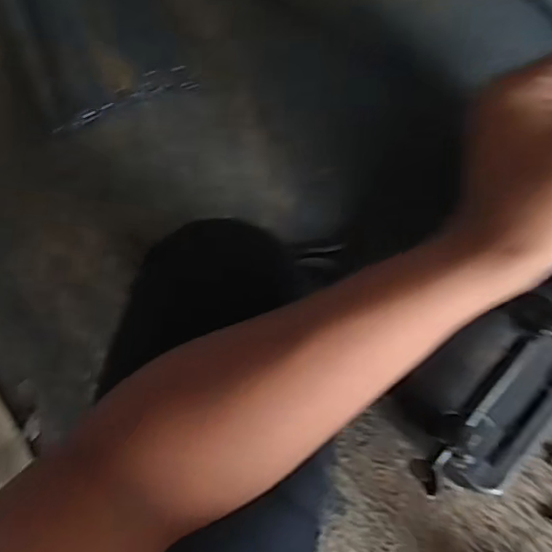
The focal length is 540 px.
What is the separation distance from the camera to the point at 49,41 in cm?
78.0

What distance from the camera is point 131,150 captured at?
79.5 cm

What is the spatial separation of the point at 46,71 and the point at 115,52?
0.114 meters

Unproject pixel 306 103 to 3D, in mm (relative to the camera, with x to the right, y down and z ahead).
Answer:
(53, -322, 998)

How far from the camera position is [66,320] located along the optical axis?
772 mm

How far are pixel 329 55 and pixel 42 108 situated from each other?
527mm

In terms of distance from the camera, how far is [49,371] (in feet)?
2.490

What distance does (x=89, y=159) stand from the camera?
0.774 m

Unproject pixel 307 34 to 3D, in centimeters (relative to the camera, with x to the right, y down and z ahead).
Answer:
(5.6, -44.2, 96.7)

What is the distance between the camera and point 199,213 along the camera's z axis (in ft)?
2.706

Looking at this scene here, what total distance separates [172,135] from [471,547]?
2.250ft

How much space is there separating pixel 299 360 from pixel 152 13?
29.94 inches

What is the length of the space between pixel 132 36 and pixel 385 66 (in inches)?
17.89

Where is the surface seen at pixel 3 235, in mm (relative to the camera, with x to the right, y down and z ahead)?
(-395, -57, 729)

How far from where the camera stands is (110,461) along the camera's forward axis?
9.49 inches

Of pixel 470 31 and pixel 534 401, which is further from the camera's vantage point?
pixel 470 31

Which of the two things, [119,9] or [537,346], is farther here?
[119,9]

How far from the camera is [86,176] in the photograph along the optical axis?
30.53 inches

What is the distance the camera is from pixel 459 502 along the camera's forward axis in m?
0.793

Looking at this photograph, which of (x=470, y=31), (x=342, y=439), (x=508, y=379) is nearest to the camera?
(x=508, y=379)

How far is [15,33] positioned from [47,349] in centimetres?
50.2

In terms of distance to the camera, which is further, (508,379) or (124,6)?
(124,6)

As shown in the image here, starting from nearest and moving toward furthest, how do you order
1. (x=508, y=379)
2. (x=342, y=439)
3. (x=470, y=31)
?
(x=508, y=379) → (x=342, y=439) → (x=470, y=31)
